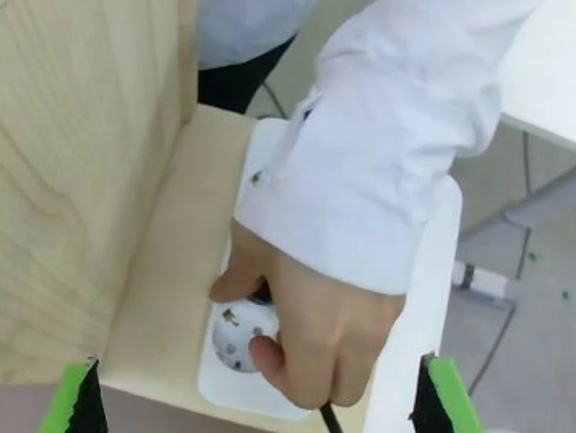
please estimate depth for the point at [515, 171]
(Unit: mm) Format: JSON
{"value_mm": 1522}
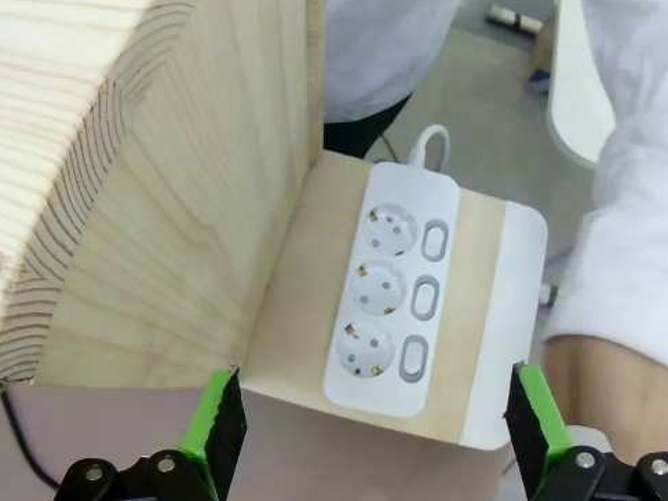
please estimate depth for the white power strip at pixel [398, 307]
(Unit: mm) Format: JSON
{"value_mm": 329}
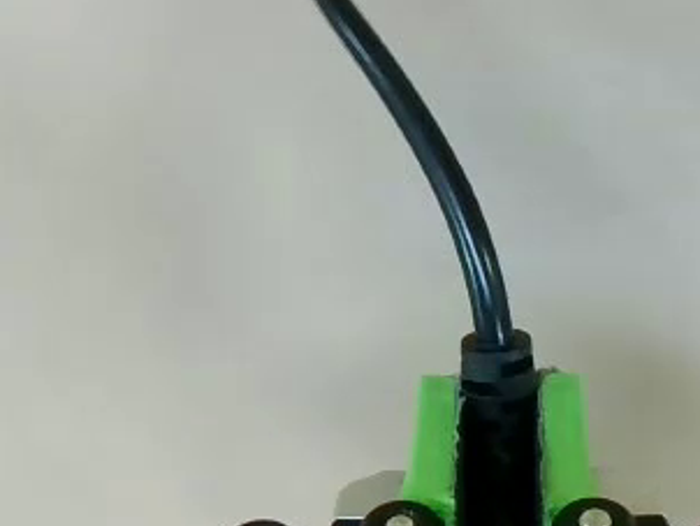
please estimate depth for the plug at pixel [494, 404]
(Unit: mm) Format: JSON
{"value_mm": 136}
